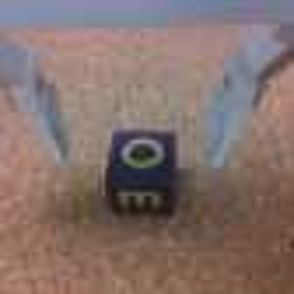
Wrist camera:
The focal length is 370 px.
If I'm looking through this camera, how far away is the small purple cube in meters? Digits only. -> 0.188
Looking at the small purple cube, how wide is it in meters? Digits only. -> 0.034
